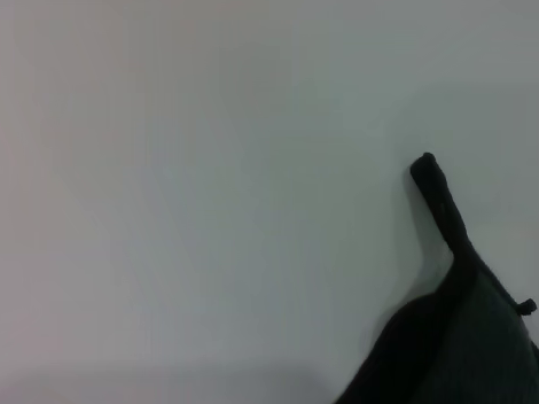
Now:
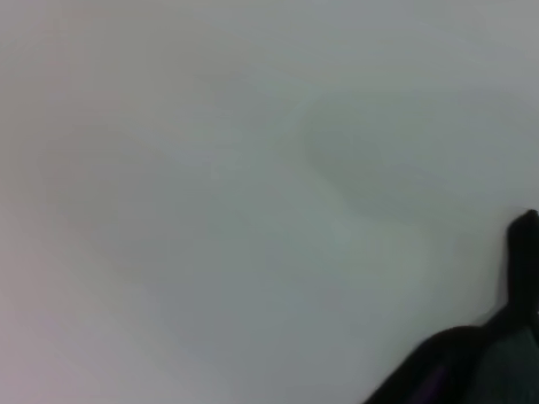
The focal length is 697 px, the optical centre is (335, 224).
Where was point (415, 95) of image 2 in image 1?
out of view
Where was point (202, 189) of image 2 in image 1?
out of view
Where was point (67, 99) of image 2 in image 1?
out of view
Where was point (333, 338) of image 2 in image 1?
out of view
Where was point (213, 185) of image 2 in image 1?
out of view
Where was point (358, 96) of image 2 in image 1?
out of view
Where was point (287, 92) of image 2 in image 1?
out of view
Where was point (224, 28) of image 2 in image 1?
out of view
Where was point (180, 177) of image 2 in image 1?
out of view
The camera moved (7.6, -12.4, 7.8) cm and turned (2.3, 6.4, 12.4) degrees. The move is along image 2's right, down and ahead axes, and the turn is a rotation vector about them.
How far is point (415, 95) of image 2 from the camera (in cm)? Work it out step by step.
Same point in image 1: out of view, so can't triangulate
Depth ≈ 29.5 cm
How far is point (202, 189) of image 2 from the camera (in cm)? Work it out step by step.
Same point in image 1: out of view, so can't triangulate
Depth ≈ 25.7 cm
